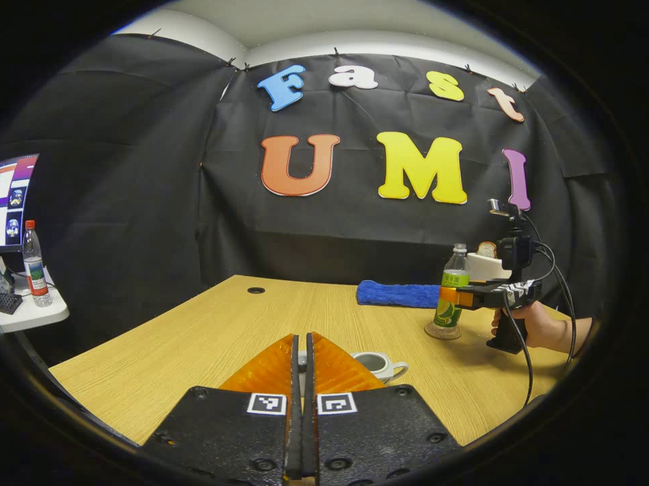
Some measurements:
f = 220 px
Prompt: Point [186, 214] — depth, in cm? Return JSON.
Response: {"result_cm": 73.3}

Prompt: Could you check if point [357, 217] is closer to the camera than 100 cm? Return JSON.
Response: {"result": true}

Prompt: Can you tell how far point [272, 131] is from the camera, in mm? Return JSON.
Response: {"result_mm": 790}

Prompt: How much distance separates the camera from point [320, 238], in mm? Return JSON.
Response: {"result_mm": 737}

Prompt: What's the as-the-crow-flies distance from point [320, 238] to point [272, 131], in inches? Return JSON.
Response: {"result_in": 22.2}

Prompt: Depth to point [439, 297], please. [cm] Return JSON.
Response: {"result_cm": 38.0}

